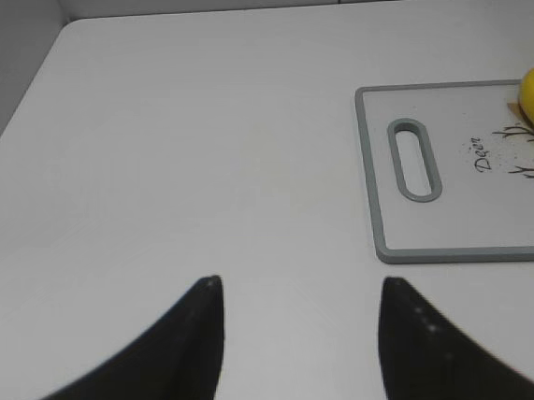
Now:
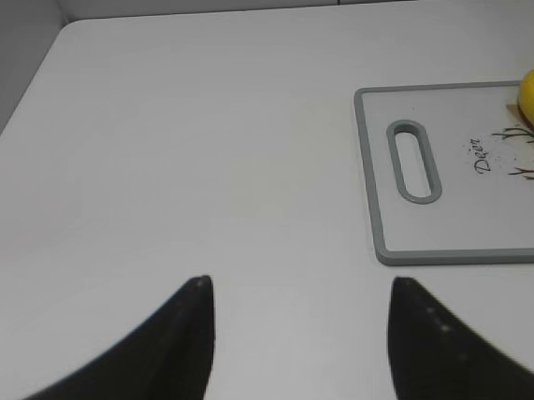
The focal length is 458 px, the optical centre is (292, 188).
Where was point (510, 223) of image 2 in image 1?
[510, 222]
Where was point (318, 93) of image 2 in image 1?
[319, 92]
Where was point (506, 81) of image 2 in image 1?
[507, 80]
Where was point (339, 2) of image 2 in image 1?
[339, 1]
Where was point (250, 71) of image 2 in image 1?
[251, 70]
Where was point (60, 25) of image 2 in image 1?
[61, 24]
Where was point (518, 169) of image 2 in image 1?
[518, 168]
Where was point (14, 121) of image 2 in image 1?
[16, 120]
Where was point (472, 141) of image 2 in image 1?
[473, 140]
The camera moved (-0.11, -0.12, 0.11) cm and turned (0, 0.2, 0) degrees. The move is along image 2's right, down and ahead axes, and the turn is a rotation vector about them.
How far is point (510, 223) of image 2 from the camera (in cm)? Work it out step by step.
Match in image 1: (510, 222)
Lens distortion: small
Corrected for the turn = (510, 222) rotated by (0, -0.2, 0) degrees = (508, 222)
Parallax in x = 508 − 510 = -2 px, too small to triangulate
Estimated depth ≈ 39.5 cm
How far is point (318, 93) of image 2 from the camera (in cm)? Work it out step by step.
Match in image 1: (319, 92)
Lens distortion: small
Corrected for the turn = (319, 92) rotated by (0, -0.2, 0) degrees = (317, 92)
Parallax in x = 317 − 318 = -1 px, too small to triangulate
Estimated depth ≈ 53.7 cm
